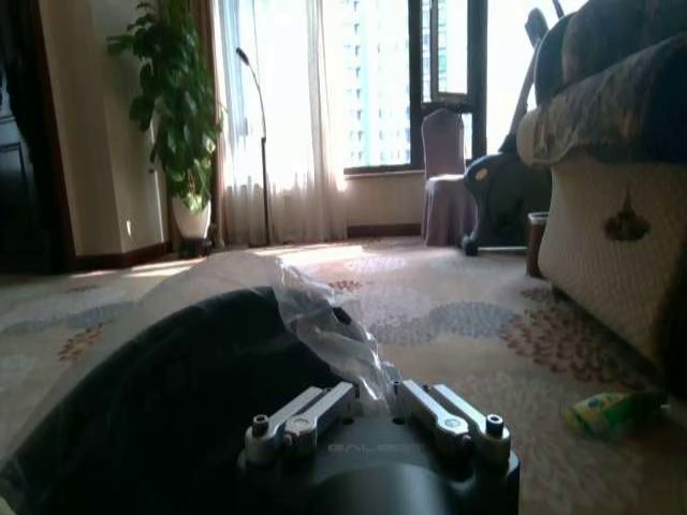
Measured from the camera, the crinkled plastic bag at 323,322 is 0.22 m away.
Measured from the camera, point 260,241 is 3.61 m away.
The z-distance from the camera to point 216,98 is 3.47 m.
